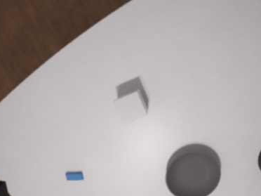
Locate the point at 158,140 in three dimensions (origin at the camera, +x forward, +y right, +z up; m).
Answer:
(0.452, 0.056, -0.083)

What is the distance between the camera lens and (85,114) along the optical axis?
461 mm

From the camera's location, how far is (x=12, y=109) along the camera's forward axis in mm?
479

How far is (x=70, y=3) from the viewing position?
1.247 metres

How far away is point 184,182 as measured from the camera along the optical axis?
45.4 centimetres

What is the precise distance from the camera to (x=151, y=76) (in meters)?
0.437

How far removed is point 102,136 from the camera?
463mm

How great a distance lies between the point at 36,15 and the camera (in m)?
1.277

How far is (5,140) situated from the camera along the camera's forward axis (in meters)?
0.492

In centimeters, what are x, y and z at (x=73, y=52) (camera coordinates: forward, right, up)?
(44.7, -11.4, 9.1)

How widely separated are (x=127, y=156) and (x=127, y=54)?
8.00 inches

